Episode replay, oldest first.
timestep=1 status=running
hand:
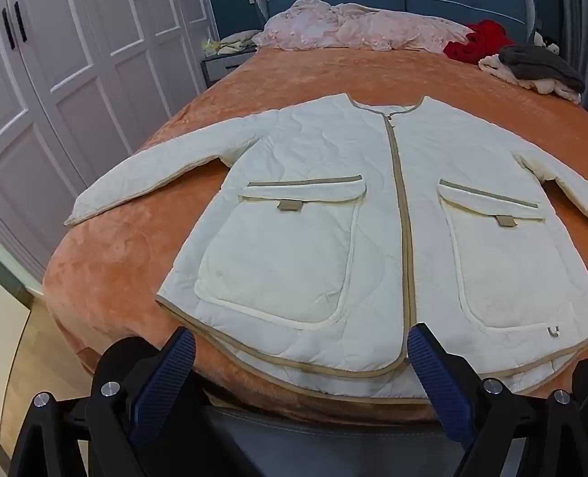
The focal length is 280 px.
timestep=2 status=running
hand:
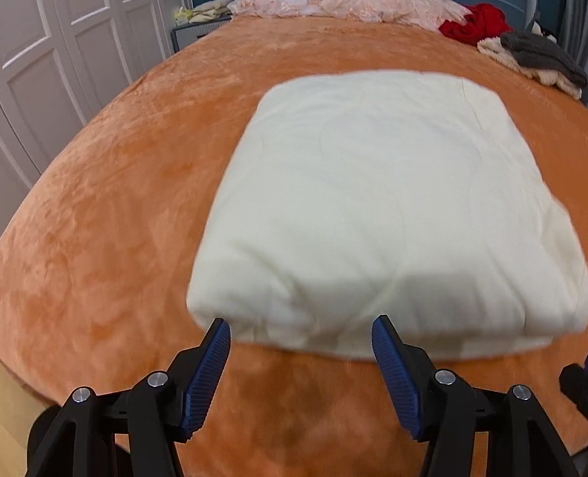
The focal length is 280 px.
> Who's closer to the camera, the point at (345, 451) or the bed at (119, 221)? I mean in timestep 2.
the point at (345, 451)
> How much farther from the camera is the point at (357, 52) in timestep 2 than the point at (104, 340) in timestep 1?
26.3cm
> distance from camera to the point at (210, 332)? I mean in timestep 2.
~10.0cm
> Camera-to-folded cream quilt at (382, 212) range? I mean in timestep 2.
~11.9cm
